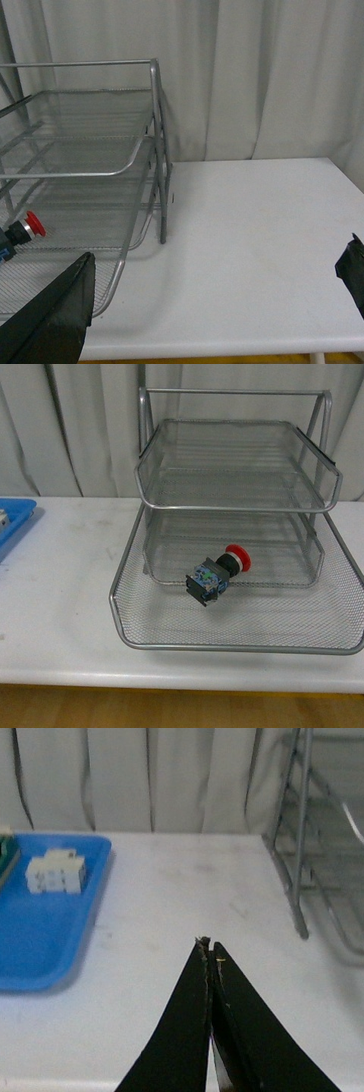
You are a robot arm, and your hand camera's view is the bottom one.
Q: Could you tell me the width of the white block at [56, 873]?
A: 82 mm
Q: What's the z-distance of the white block at [56, 873] from the camera?
A: 572 mm
